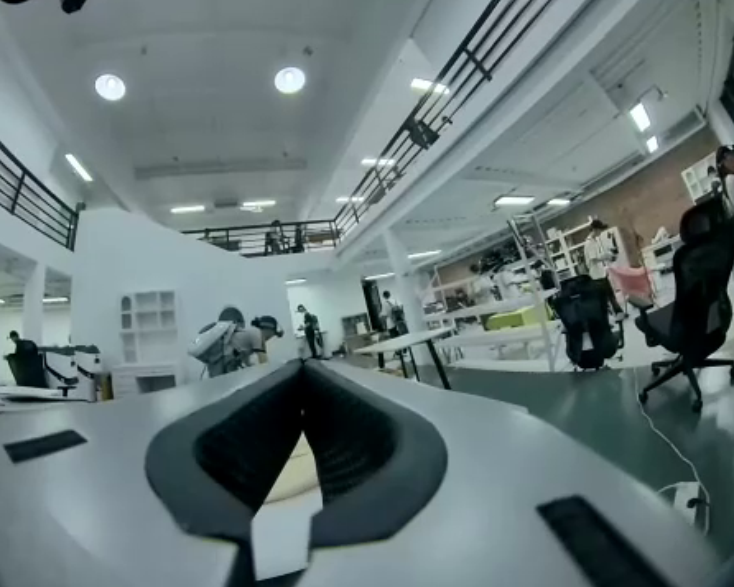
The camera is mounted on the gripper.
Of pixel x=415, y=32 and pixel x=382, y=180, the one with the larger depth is pixel x=382, y=180.
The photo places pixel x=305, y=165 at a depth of 6.6 m.
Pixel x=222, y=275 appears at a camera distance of 3.8 m.
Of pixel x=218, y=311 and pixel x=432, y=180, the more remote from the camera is pixel x=218, y=311.
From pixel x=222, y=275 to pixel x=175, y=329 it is 1.2 m.
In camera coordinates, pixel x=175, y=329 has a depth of 3.2 m.
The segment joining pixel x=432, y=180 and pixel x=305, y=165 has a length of 5.0 m.
